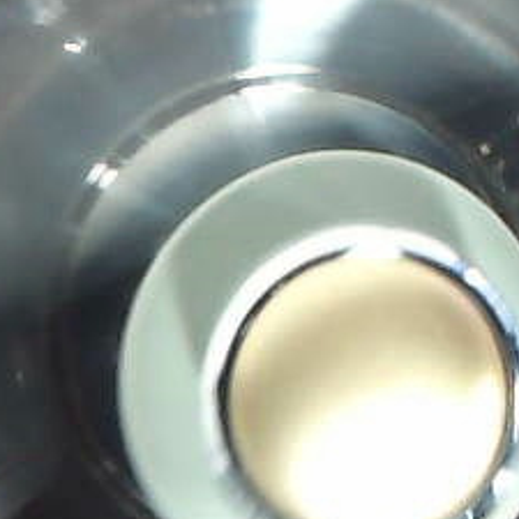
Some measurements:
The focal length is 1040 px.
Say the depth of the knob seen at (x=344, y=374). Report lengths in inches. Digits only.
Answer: 5.6
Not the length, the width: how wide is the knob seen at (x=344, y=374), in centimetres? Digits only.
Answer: 4.0
